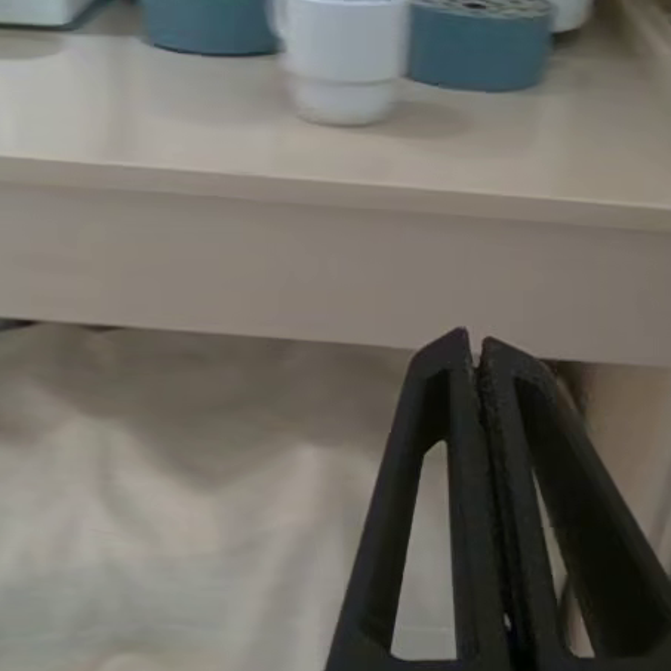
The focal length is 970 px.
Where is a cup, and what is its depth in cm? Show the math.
Position in the image: (341, 43)
Endpoints: (282, 51), (408, 51)
Span in pixels = 408 - 282 = 126 px
True span ≈ 7.5 cm
Depth = focal length × true span / span in pixels = 970 × 7.5 / 126 = 57.7 cm
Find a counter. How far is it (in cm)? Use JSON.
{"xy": [36, 147], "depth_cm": 53.1}
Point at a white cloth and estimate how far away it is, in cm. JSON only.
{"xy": [64, 514], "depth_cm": 79.0}
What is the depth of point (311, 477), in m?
0.773
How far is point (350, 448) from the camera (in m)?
0.778
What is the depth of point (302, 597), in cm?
78.6
